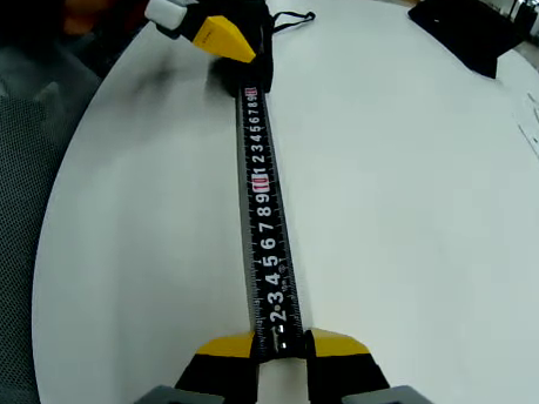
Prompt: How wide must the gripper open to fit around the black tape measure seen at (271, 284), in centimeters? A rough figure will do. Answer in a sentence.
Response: A grasp on the black tape measure seen at (271, 284) requires a jaw opening of about 2 centimeters.

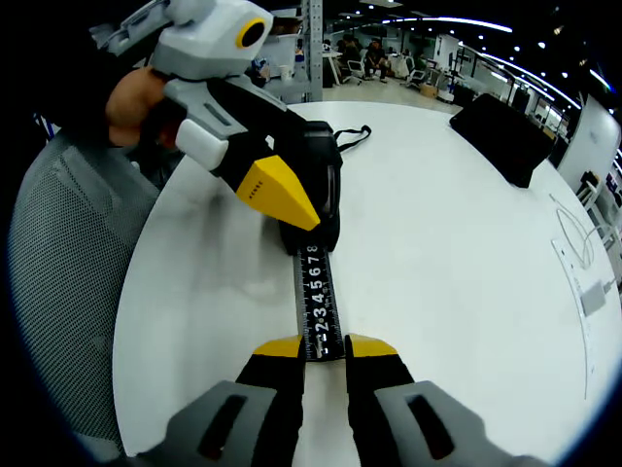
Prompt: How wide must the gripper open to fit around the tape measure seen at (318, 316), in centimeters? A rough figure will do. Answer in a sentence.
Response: A grasp on the tape measure seen at (318, 316) requires a jaw opening of about 2 centimeters.

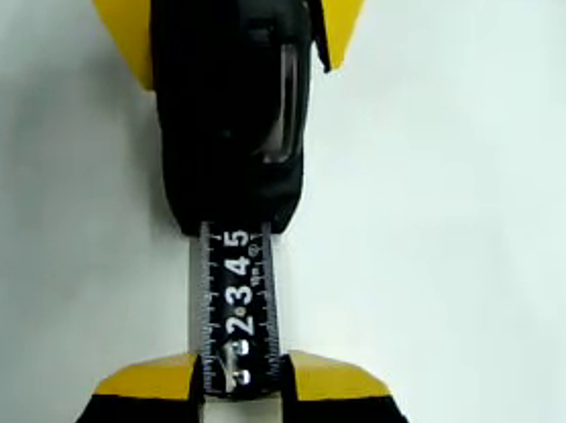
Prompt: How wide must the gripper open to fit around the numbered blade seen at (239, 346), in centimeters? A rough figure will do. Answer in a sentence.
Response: A grasp on the numbered blade seen at (239, 346) requires a jaw opening of about 2 centimeters.

